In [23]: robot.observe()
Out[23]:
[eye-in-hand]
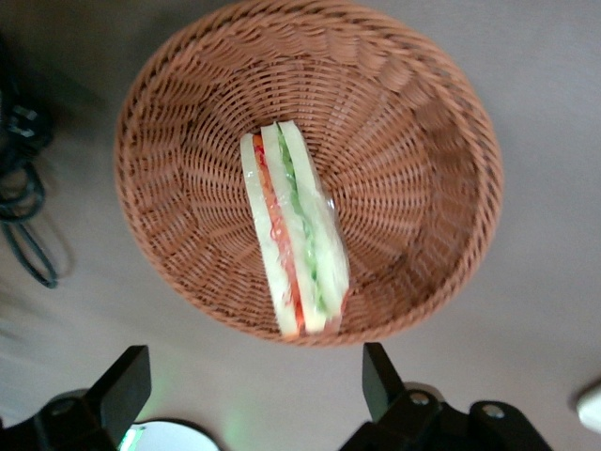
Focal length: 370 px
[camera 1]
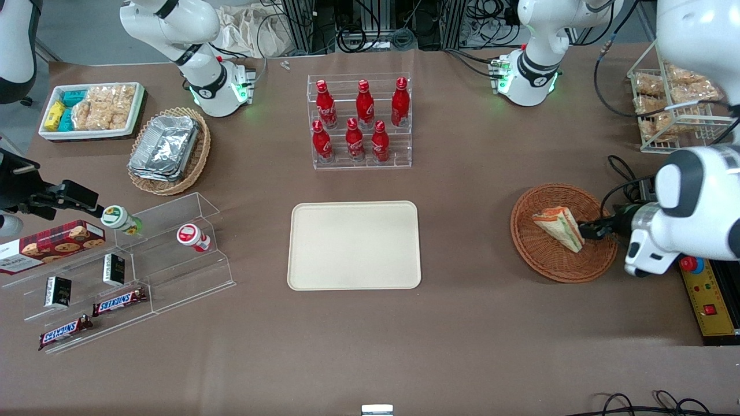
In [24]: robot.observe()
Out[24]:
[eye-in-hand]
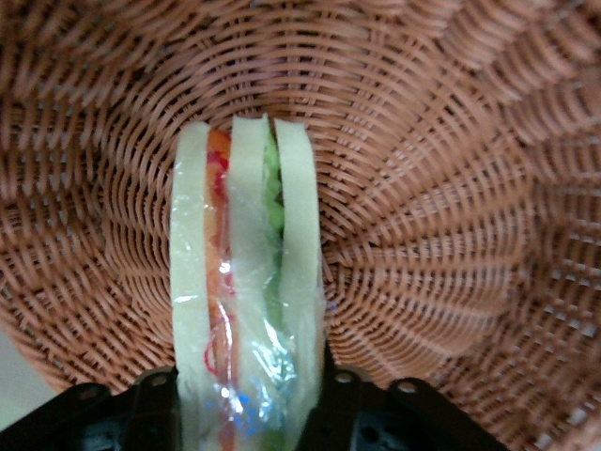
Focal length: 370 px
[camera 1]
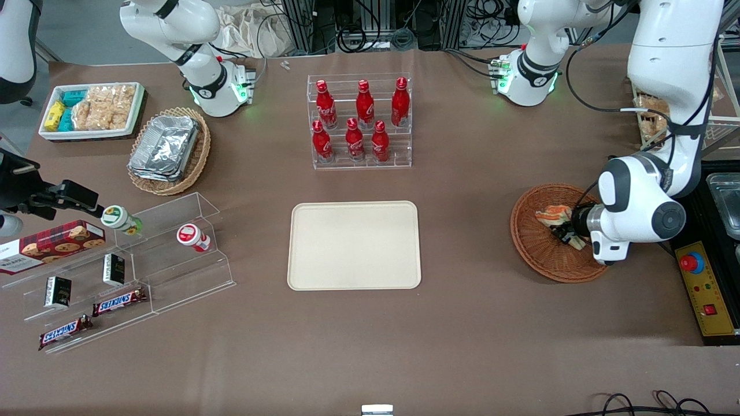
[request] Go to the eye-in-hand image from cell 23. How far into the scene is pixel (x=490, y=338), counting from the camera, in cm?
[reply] 39.9 centimeters
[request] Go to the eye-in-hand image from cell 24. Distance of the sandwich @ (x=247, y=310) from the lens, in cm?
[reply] 11.4 centimeters
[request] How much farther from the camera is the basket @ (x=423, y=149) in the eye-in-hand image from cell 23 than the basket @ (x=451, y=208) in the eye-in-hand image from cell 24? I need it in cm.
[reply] 12.5 centimeters
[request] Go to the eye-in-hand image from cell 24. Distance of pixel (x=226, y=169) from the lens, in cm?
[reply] 12.1 centimeters
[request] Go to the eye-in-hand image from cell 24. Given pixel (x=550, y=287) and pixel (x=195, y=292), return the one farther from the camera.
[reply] pixel (x=550, y=287)
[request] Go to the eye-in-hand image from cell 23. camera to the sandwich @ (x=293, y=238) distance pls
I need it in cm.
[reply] 24.5 centimeters
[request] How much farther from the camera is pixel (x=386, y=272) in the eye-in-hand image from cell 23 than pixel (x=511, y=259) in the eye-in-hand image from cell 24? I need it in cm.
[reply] 17.9 centimeters
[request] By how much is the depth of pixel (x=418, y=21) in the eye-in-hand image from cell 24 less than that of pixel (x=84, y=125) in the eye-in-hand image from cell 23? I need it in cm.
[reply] 19.3 centimeters
